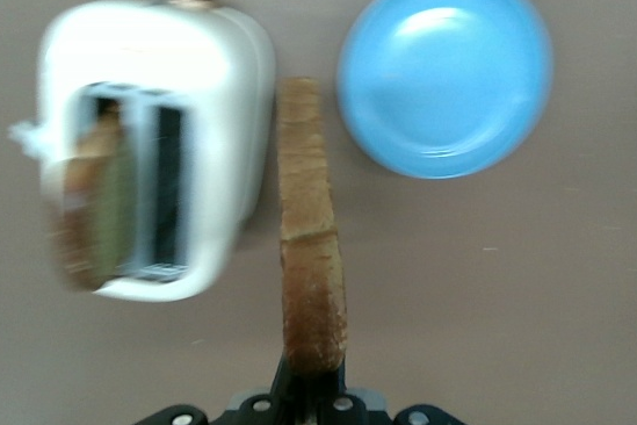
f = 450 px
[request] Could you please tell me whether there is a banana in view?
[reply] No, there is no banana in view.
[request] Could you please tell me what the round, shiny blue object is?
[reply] A blue plate
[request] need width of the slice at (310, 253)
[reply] 0.016 m
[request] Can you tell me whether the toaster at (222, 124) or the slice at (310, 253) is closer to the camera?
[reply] the slice
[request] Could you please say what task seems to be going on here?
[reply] The gripper seems to be moving slices of bread into or out of a toaster.
